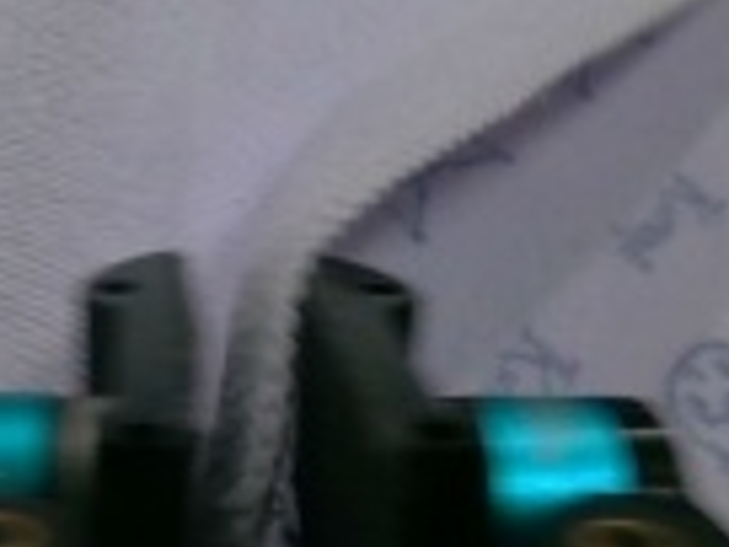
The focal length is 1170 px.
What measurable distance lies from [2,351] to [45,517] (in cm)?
5.1

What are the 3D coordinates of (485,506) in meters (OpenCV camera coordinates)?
(0.007, 0.015, 0.078)

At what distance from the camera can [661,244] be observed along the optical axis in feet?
0.609

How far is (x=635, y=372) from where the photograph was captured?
0.165m

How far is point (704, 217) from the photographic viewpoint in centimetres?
19.4

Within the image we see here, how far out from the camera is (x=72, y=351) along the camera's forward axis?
0.383 feet

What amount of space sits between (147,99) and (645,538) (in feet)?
0.341

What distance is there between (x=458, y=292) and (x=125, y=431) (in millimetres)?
91

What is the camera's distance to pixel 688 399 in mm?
166

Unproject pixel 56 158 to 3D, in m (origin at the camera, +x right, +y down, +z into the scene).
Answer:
(-0.038, -0.014, 0.141)

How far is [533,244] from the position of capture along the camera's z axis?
175mm

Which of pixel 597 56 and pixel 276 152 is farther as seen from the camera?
pixel 597 56

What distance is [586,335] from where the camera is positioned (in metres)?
0.167

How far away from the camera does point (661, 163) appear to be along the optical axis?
199 millimetres

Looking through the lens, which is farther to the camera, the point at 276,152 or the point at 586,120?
the point at 586,120

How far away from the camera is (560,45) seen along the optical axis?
0.663 feet

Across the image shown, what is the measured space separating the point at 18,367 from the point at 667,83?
13.9 cm

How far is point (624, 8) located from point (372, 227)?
3.25 inches

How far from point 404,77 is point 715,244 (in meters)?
0.053

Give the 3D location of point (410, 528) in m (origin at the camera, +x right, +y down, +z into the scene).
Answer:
(0.003, 0.016, 0.076)
